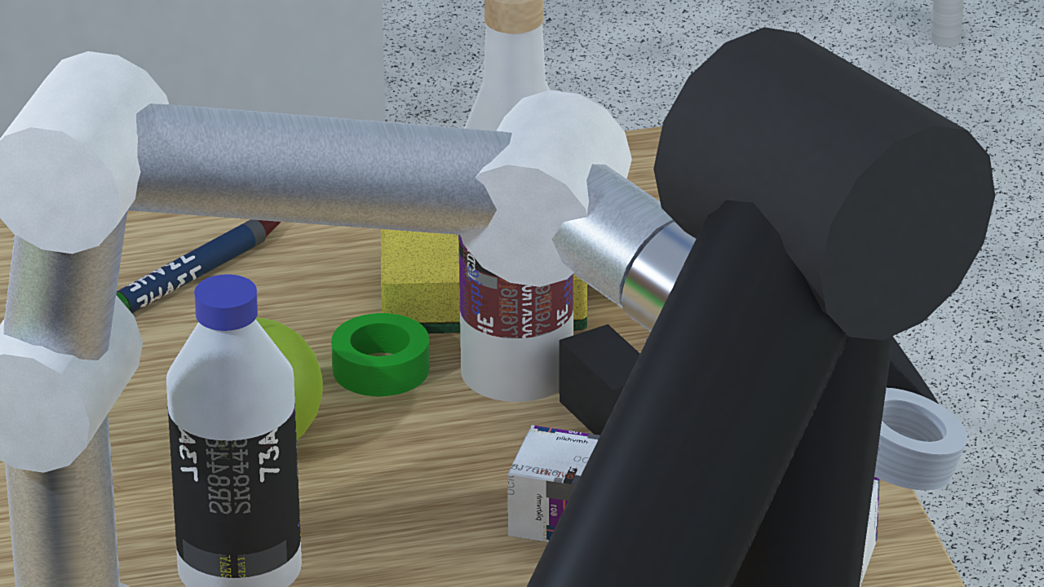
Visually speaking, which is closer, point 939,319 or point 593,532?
point 593,532

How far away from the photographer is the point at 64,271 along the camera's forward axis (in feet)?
6.433

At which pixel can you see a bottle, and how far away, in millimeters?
(233, 446), 2121 millimeters

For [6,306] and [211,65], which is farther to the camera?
[211,65]

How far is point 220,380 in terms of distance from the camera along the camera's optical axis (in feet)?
6.922

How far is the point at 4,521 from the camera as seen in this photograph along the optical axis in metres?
2.231

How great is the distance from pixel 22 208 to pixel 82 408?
0.343 feet

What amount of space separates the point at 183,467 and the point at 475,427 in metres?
0.212

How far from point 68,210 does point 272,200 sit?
0.093 m

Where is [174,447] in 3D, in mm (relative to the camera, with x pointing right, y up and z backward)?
(-169, -75, -2142)

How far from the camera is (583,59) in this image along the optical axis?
3986 millimetres

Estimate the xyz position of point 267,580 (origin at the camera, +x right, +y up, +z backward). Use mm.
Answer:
(-125, -141, -2170)

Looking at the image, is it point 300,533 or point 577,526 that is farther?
point 300,533

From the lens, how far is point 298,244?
2452mm

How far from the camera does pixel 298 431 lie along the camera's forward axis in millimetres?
2259

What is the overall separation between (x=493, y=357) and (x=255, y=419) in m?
0.223

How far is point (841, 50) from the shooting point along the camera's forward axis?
3.998 m

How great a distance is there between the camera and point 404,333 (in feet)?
7.695
